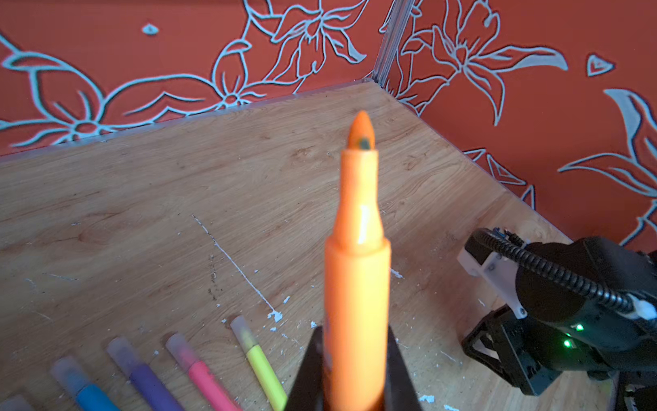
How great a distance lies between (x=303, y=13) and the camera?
1.738 feet

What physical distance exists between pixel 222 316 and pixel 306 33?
525 millimetres

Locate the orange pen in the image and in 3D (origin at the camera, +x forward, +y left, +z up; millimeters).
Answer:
(357, 287), at (60, -7, -16)

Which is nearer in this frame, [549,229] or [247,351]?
[247,351]

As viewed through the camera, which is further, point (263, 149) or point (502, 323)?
point (263, 149)

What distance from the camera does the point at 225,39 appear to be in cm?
47.7

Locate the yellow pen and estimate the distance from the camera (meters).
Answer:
(262, 367), 0.295 meters

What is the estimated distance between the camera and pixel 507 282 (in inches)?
11.30

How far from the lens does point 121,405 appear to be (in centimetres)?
26.8

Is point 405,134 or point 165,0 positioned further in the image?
point 405,134

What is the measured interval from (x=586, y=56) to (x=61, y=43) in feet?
2.739

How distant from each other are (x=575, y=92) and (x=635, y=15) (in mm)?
130

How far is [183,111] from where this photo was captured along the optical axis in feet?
1.700

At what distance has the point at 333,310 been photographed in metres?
0.063

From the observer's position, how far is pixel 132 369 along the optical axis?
27.9cm

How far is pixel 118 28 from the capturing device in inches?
15.07

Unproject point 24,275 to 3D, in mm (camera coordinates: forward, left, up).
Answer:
(312, 316, -66)

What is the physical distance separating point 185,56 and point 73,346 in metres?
0.398

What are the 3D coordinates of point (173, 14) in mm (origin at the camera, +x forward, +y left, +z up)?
(407, 233, 270)
